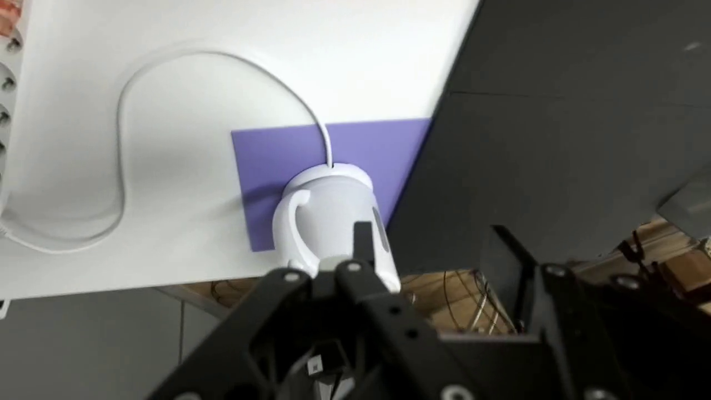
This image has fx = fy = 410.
Q1. Quick one: depth of the kettle @ (336,213)? [inches] Just the number.
A1. 19.7

Q2. Quick one: depth of the spot at (108,68)? [inches] Just the number.
A2. 15.5

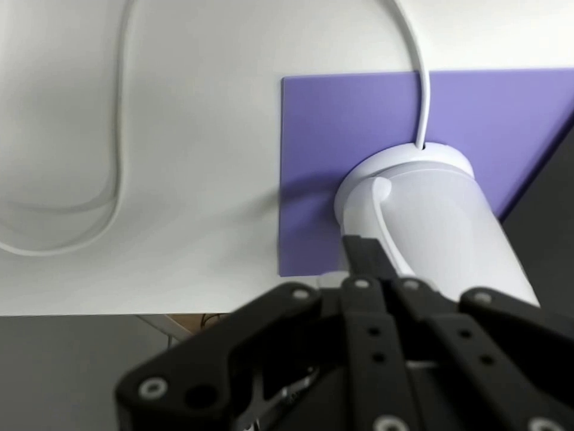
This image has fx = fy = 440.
Q3. Quick one: depth of the purple mat @ (329,120)? [inches] Just the number.
A3. 14.2

Q4. Quick one: depth of the spot at (270,142)? [inches] Just the number.
A4. 14.7

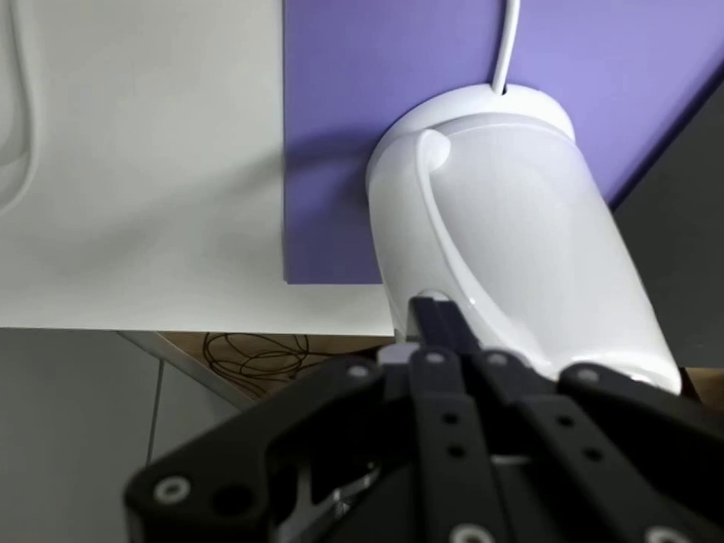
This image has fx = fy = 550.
Q5. Quick one: depth of the white table @ (167,90)? [inches] Just the number.
A5. 11.9

Q6. Quick one: depth of the spot at (26,513)? [inches] Just the number.
A6. 45.2

